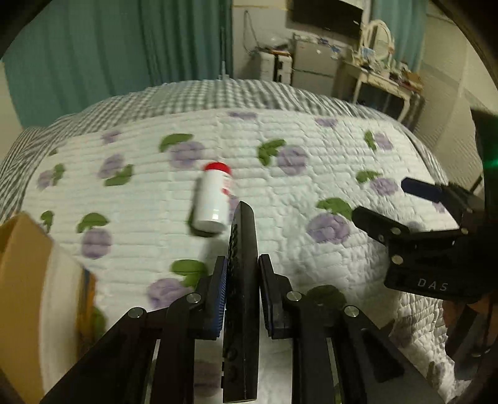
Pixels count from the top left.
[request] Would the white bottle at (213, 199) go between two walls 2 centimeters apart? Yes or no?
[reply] no
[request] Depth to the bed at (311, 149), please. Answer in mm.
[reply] around 252 millimeters
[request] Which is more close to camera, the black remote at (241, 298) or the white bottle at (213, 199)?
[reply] the black remote
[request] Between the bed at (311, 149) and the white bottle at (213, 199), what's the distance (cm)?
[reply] around 16.2 centimeters
